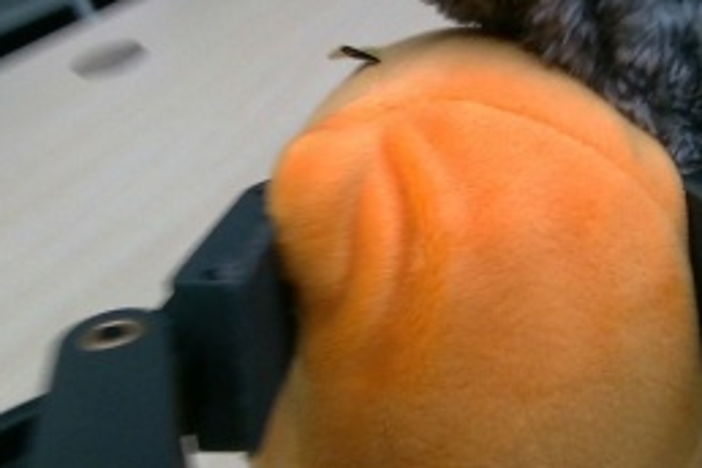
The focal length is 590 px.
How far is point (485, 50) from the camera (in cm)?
8.7
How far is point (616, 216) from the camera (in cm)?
7.8
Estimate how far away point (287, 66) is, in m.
0.381
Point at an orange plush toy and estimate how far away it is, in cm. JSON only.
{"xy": [496, 379], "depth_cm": 7.2}
